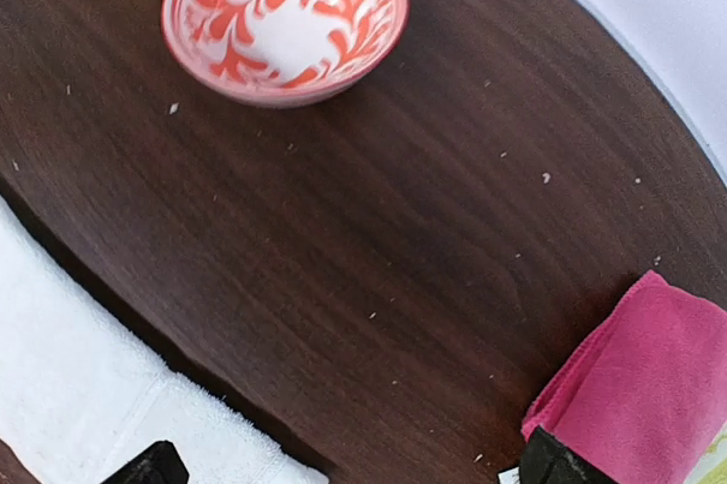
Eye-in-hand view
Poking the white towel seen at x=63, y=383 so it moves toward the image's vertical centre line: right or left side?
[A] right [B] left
B
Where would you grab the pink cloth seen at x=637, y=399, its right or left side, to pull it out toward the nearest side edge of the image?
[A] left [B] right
B
